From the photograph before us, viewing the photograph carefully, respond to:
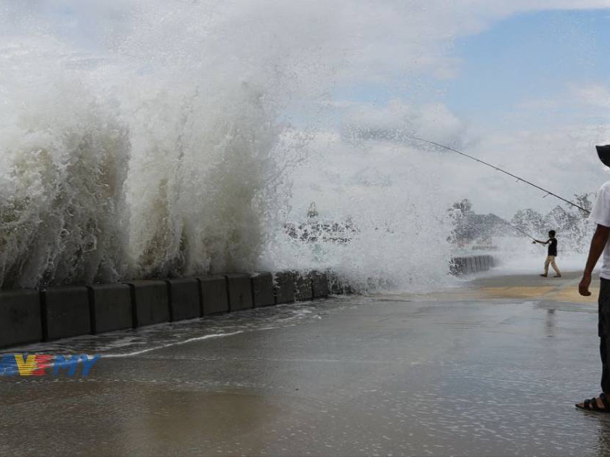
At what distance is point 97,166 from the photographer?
34.5 ft

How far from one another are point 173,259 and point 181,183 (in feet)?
4.00

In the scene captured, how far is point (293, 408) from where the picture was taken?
5.40 meters

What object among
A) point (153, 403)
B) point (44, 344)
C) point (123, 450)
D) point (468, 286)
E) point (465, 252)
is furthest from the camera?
point (465, 252)

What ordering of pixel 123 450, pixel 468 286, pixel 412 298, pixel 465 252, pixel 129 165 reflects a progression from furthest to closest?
pixel 465 252 > pixel 468 286 > pixel 412 298 > pixel 129 165 > pixel 123 450

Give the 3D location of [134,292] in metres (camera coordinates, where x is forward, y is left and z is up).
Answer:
(10.49, 2.08, -0.78)

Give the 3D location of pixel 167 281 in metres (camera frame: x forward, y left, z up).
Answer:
(11.44, 1.83, -0.70)

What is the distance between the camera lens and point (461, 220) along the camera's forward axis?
26.2m

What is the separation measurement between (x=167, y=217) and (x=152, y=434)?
28.0ft

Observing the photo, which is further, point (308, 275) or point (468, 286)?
point (468, 286)

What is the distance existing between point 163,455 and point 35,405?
1.61m

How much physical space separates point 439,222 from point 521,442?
19367 mm

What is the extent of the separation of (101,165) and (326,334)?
3.55m

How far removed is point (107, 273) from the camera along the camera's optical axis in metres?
11.0

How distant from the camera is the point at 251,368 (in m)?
7.03

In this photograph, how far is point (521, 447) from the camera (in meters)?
4.46

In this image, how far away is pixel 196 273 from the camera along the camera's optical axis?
13735 millimetres

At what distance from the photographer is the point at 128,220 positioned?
11.4 m

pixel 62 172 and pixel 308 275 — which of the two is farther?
pixel 308 275

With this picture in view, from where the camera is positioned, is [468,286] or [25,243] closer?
[25,243]

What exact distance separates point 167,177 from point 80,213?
294 centimetres

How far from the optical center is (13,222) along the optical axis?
30.0ft

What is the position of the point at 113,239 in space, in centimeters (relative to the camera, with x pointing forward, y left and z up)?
(1105, 246, -14)
